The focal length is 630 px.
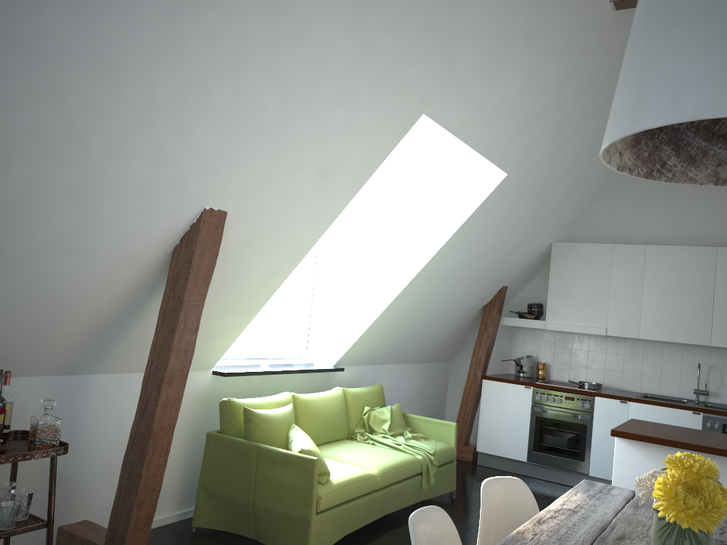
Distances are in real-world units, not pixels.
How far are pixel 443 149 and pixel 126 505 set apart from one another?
285 cm

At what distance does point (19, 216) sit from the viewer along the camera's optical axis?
2.43 m

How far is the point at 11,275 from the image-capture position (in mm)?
2618

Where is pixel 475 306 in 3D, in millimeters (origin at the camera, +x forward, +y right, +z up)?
(6556, 1164, -359)

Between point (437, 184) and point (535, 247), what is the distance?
178cm

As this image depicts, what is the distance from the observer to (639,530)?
7.21ft

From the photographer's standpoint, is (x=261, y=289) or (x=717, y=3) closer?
(x=717, y=3)

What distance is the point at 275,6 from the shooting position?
96.3 inches

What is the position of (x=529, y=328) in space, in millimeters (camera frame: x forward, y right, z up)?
(7031, 1851, -622)

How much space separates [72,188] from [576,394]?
501cm

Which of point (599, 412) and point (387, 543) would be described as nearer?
point (387, 543)

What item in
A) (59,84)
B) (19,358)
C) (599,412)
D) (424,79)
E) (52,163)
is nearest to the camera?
(59,84)

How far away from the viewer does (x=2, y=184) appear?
2.29 m

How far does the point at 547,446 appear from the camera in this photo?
6072 millimetres

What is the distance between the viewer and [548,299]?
256 inches

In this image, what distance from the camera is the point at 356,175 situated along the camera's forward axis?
141 inches

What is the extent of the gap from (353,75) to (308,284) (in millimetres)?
24592

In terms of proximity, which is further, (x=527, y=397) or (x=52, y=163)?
(x=527, y=397)

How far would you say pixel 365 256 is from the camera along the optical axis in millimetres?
5346

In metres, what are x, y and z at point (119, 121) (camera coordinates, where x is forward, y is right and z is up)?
(2.40, -0.93, 0.58)

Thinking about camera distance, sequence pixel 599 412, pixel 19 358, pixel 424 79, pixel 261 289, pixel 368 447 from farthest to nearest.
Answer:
pixel 599 412
pixel 368 447
pixel 261 289
pixel 424 79
pixel 19 358

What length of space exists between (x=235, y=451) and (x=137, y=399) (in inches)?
25.8

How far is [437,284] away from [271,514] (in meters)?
2.57
